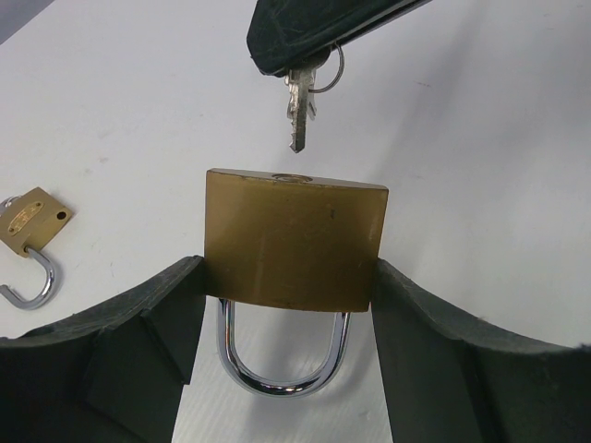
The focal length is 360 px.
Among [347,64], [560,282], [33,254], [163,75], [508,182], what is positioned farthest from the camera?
[163,75]

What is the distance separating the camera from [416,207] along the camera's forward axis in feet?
0.807

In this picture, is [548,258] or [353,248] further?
[548,258]

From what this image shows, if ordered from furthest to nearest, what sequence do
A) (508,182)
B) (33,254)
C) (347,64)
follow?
(347,64) > (33,254) > (508,182)

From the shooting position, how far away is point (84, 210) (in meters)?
0.290

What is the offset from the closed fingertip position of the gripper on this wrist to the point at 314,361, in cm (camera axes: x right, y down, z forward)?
(1.3, 6.3, 6.0)

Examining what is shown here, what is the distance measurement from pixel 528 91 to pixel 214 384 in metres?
0.309

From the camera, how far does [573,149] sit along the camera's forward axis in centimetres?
24.9

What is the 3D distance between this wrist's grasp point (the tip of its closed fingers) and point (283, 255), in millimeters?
20

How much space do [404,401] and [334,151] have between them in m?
0.211

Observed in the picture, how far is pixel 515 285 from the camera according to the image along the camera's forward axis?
0.212 meters

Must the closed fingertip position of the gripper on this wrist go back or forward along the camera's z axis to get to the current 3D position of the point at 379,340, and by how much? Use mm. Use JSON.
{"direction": "back", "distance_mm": 24}

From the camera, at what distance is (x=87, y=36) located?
1.355ft

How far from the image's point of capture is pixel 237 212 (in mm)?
130

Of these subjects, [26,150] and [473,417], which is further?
[26,150]

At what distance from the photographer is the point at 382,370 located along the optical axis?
120mm

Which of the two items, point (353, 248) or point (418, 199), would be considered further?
point (418, 199)

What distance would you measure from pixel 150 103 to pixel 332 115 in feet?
0.577

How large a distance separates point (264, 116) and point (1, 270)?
0.239m

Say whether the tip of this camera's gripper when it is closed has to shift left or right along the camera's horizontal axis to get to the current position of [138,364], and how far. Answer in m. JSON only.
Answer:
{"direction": "left", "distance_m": 0.034}

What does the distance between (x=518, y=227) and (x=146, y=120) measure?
12.34 inches

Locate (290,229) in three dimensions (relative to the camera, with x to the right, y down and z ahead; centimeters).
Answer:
(-0.3, 0.2, 12.8)

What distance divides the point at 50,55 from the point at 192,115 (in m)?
0.225

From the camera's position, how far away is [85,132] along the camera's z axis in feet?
1.099

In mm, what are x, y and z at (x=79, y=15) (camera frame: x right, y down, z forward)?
(-270, -258, 438)

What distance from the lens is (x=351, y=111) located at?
296mm

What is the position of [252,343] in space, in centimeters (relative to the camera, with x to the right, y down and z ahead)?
(-2.9, 7.2, 21.9)
